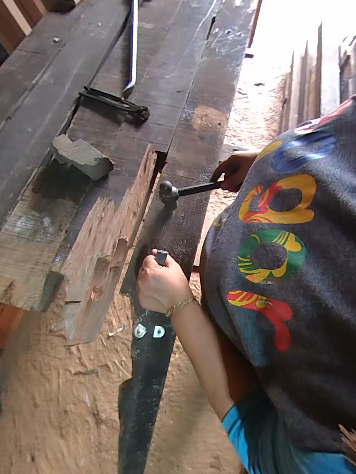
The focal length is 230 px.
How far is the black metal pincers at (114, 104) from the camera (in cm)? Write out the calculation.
Edges: (83, 89), (149, 115)
Real span ≈ 20.1 cm
Span in pixels = √((149 − 83)² + (115 − 89)²) = 71 px
Distance = focal length × real span / span in pixels = 230 × 20.1 / 71 = 65.1 cm
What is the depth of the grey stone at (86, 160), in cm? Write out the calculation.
Edges: (51, 141), (110, 171)
Real span ≈ 15.9 cm
Span in pixels = √((110 − 51)² + (171 − 141)²) = 66 px
Distance = focal length × real span / span in pixels = 230 × 15.9 / 66 = 55.4 cm
